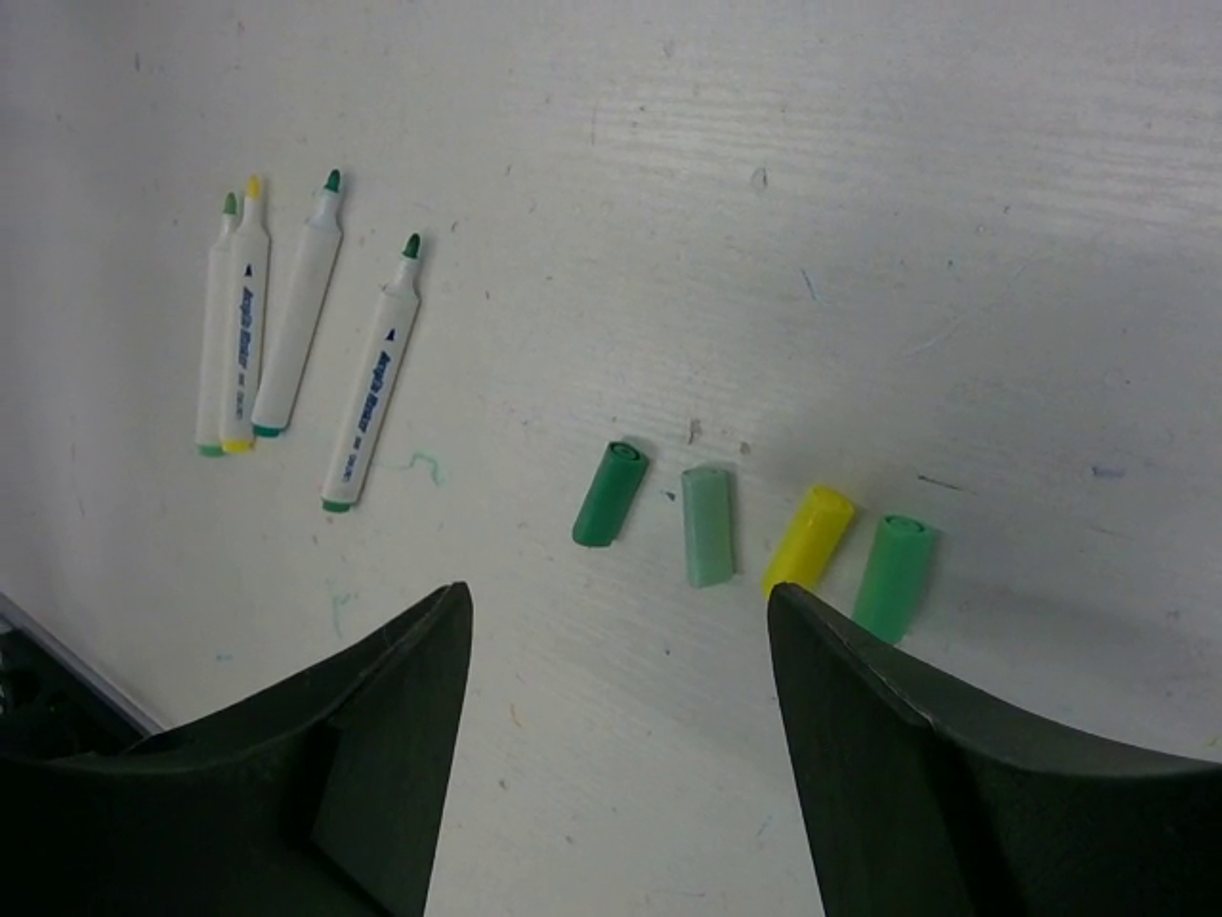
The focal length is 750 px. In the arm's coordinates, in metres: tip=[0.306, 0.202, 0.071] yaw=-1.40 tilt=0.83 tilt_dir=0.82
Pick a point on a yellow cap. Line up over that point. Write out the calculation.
Yellow cap: pixel (821, 524)
Going straight down, the gripper lands at: (747, 491)
Offset right in the image ≈ 0.024 m
Offset up in the image ≈ -0.003 m
Image right, in the arm's axes = (cos(yaw), sin(yaw)) = (cos(-1.40), sin(-1.40)) = (0.170, -0.985)
Image up, in the arm's axes = (-sin(yaw), cos(yaw)) = (0.985, 0.170)
Move = offset right × image right + offset up × image up = 0.024 × (0.170, -0.985) + (-0.003) × (0.985, 0.170) = (0.001, -0.024) m
New position = tip + move = (0.306, 0.202) + (0.001, -0.024) = (0.307, 0.178) m
Distance to move = √(0.001² + (-0.024)²) = 0.024 m
Already lined up (within 0.02 m)? 0.024 ≥ 0.02, so no
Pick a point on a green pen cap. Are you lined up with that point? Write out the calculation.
Green pen cap: pixel (888, 597)
Going straight down, the gripper lands at: (747, 491)
Offset right in the image ≈ 0.041 m
Offset up in the image ≈ -0.018 m
Image right, in the arm's axes = (cos(yaw), sin(yaw)) = (cos(-1.40), sin(-1.40)) = (0.170, -0.985)
Image up, in the arm's axes = (-sin(yaw), cos(yaw)) = (0.985, 0.170)
Move = offset right × image right + offset up × image up = 0.041 × (0.170, -0.985) + (-0.018) × (0.985, 0.170) = (-0.011, -0.043) m
New position = tip + move = (0.306, 0.202) + (-0.011, -0.043) = (0.295, 0.159) m
Distance to move = √((-0.011)² + (-0.043)²) = 0.044 m
Lined up (within 0.02 m)? 0.044 ≥ 0.02, so no
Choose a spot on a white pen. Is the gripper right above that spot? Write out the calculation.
White pen: pixel (396, 310)
Going straight down, the gripper lands at: (747, 491)
Offset right in the image ≈ -0.120 m
Offset up in the image ≈ 0.044 m
Image right, in the arm's axes = (cos(yaw), sin(yaw)) = (cos(-1.40), sin(-1.40)) = (0.170, -0.985)
Image up, in the arm's axes = (-sin(yaw), cos(yaw)) = (0.985, 0.170)
Move = offset right × image right + offset up × image up = -0.120 × (0.170, -0.985) + 0.044 × (0.985, 0.170) = (0.023, 0.126) m
New position = tip + move = (0.306, 0.202) + (0.023, 0.126) = (0.329, 0.328) m
Distance to move = √(0.023² + 0.126²) = 0.128 m
Lined up (within 0.02 m)? 0.128 ≥ 0.02, so no
